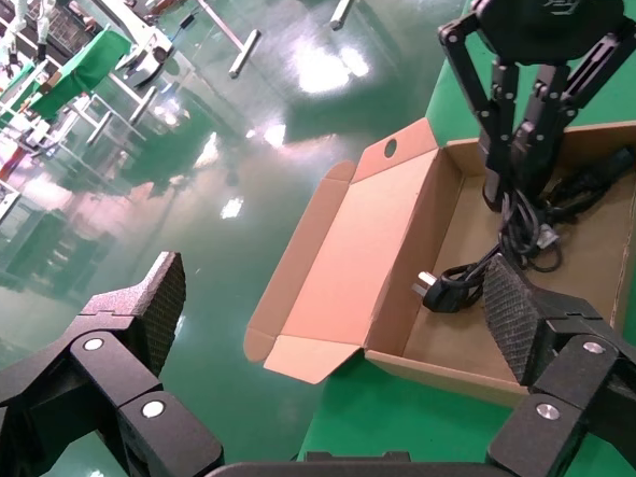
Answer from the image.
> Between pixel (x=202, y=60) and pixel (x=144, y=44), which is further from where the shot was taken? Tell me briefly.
It would be pixel (x=144, y=44).
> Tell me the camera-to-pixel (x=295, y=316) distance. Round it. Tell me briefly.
55 cm.
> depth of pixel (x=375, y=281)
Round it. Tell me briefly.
About 47 cm from the camera.
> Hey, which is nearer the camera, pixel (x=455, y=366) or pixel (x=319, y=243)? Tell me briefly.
That's pixel (x=455, y=366).
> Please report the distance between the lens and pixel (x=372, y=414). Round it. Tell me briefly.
About 43 cm.
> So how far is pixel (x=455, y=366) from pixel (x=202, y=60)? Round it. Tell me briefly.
413 cm or so.
